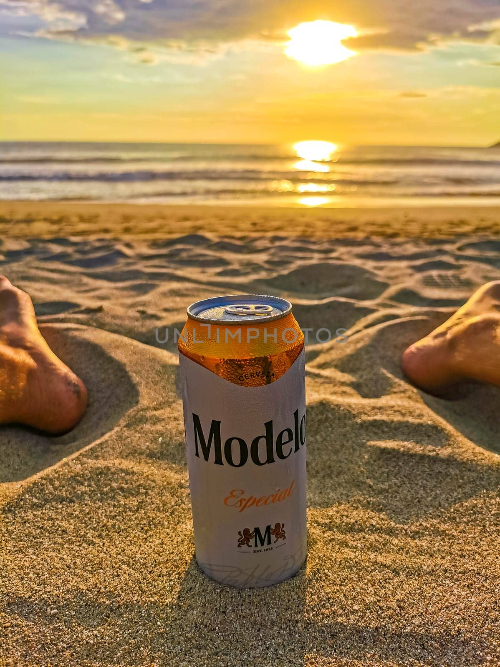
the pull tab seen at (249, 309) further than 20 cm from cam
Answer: yes
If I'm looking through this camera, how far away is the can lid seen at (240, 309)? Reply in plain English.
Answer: The camera depth at the can lid seen at (240, 309) is 40.1 cm.
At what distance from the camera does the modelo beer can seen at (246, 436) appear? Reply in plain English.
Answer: From the viewpoint of this photo, the modelo beer can seen at (246, 436) is 38.6 cm away.
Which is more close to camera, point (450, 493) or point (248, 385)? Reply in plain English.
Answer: Comparing point (450, 493) with point (248, 385), the nearer to the camera is point (248, 385).
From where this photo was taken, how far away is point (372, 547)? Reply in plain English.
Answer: Point (372, 547) lies at roughly 44.1 cm from the camera.
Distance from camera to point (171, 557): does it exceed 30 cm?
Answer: yes
